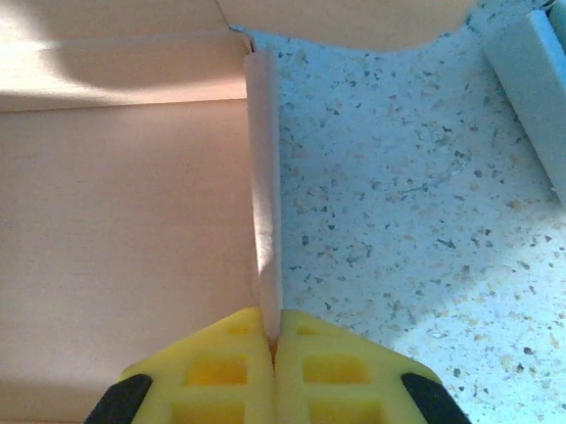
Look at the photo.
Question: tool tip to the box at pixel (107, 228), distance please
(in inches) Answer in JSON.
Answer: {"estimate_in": 2.5}

